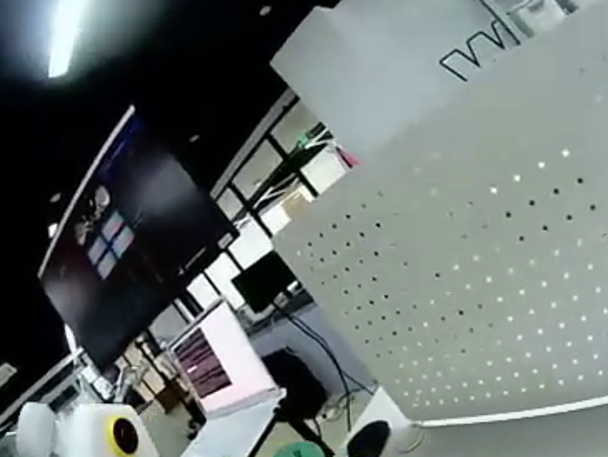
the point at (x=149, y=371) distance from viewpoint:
392.3 centimeters
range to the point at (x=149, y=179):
63.3 centimeters
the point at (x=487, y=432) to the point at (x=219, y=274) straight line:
525.0 centimeters
